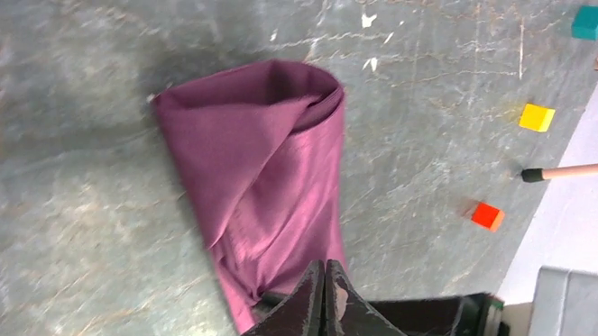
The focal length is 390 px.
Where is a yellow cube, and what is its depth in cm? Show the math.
Position in the image: (537, 117)
Endpoints: (522, 114), (550, 121)
Apparent size = √((550 − 522)² + (121 − 114)²) = 29 px
Actual size ≈ 3.0 cm
Distance from the camera = focal length × actual size ÷ apparent size = 390 × 3.0 ÷ 29 = 40.3 cm
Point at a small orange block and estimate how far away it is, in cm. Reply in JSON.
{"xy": [489, 216], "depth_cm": 45.7}
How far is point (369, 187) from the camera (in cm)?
28.0
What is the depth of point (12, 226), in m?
0.13
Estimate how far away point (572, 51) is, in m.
0.47
